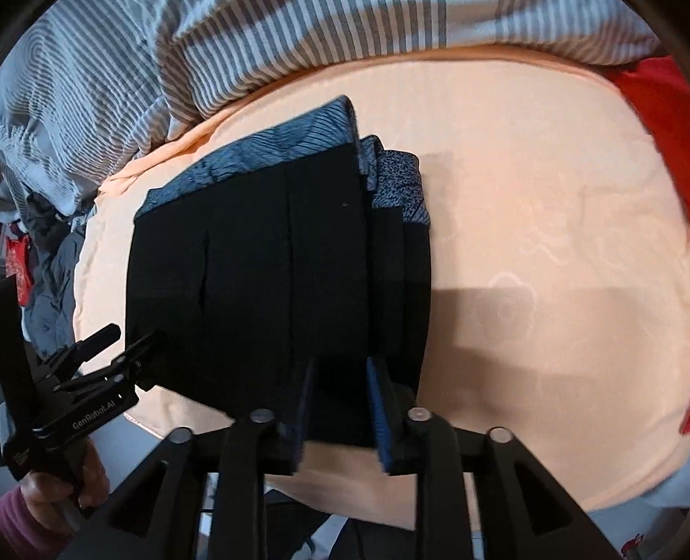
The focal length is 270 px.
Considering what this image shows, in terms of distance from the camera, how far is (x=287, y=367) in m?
0.127

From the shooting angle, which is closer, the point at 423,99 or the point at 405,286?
the point at 405,286

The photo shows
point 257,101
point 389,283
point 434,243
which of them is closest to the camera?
point 389,283

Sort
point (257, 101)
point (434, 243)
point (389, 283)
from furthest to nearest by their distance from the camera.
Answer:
point (257, 101), point (434, 243), point (389, 283)

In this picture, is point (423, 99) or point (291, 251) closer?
point (291, 251)

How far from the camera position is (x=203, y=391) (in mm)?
151

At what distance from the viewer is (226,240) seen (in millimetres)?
153

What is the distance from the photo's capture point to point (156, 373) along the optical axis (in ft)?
0.548

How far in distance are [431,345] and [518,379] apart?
6.0 cm

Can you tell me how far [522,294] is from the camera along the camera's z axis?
0.139m

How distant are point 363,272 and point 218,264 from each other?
9.2 centimetres

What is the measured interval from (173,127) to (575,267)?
1.566 feet

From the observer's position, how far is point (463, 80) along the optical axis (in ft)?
0.609

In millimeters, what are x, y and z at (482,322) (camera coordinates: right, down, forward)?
(81, 24, 146)

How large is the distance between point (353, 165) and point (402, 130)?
112 mm

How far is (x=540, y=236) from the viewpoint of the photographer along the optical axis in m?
0.140

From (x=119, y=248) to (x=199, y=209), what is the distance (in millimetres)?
349

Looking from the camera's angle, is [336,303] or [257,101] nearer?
[336,303]

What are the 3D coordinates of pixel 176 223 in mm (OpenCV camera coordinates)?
(-125, -44, 173)

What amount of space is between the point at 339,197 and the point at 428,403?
0.127 meters

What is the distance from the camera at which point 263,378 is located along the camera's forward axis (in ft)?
0.433

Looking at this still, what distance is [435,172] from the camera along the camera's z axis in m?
0.178

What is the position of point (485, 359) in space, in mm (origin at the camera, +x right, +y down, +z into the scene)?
(83, 45, 141)
